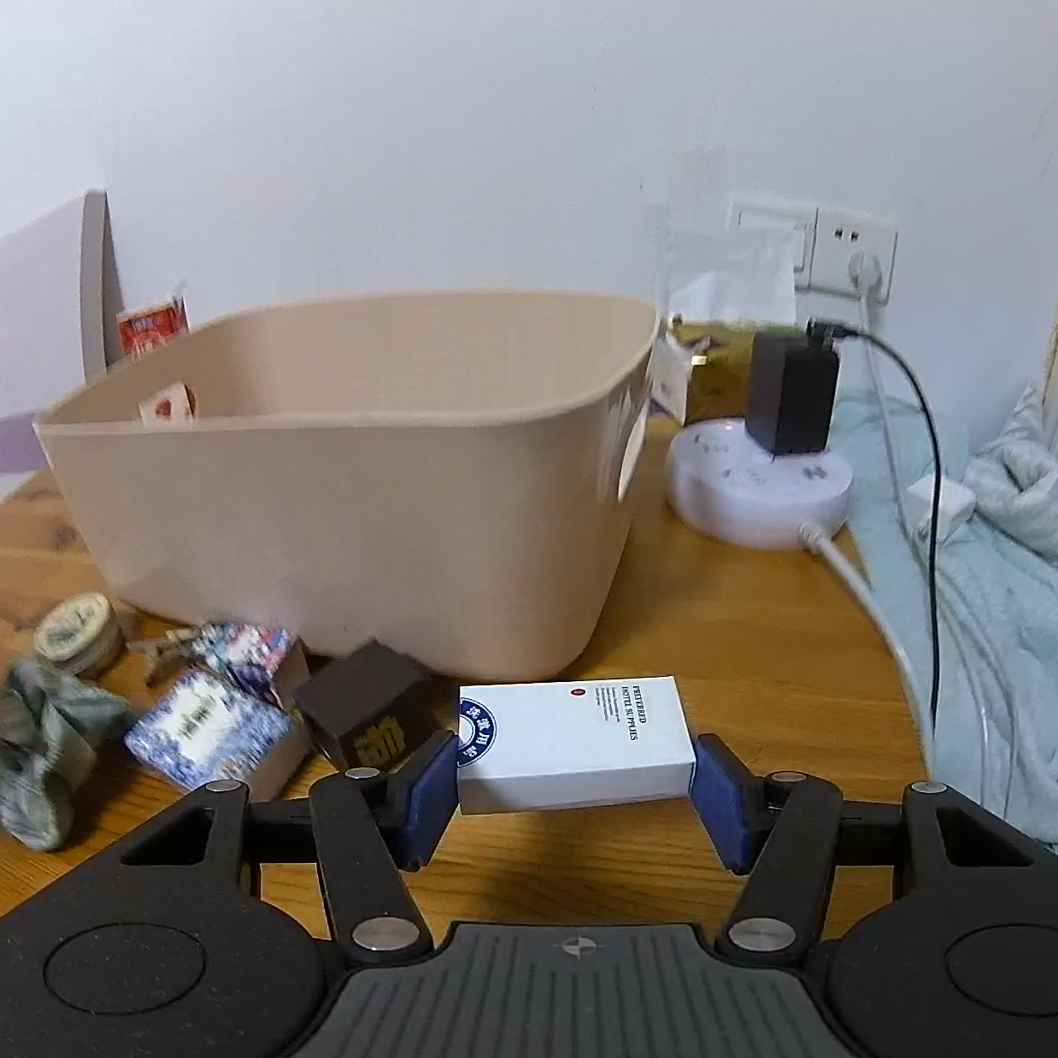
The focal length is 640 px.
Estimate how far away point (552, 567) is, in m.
0.21
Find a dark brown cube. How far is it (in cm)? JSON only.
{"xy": [375, 714], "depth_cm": 20.5}
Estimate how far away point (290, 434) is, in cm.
17.9
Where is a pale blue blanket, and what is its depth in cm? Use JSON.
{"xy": [1037, 616], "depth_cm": 40.8}
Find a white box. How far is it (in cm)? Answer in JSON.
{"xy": [576, 744], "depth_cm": 13.3}
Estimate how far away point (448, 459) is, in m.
0.18
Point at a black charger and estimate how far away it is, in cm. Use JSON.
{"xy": [794, 390], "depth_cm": 33.5}
